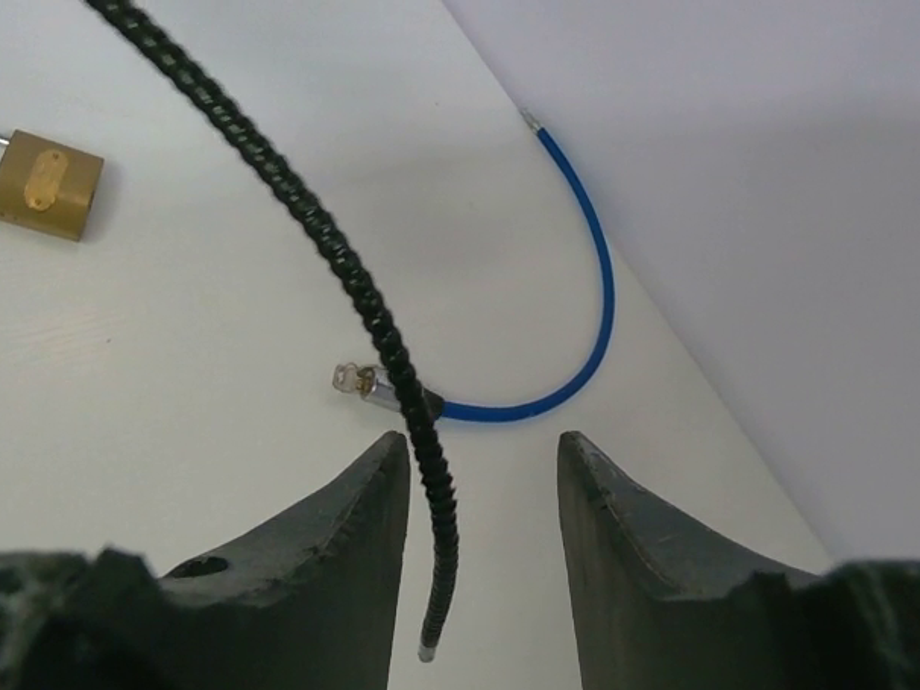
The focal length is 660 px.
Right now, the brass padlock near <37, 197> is 0.378 m from the gripper tips.
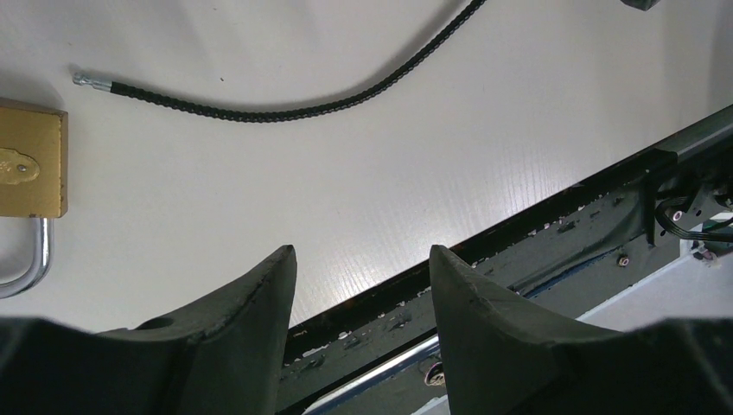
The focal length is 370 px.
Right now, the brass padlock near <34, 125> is 0.151 m from the gripper tips.
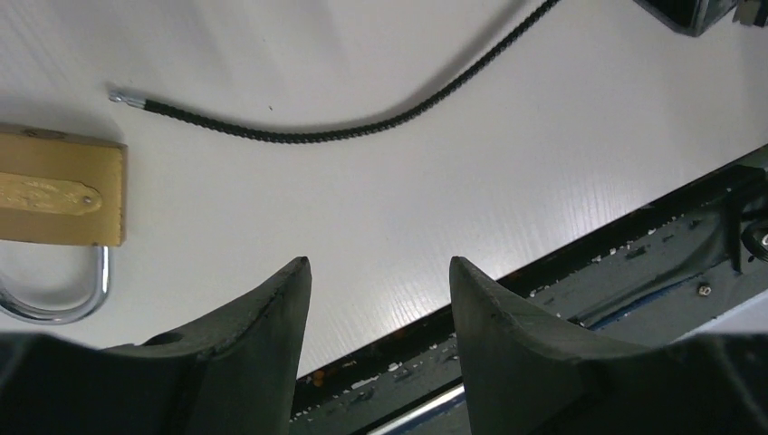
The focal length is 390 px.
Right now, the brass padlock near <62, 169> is 0.148 m from the gripper tips.
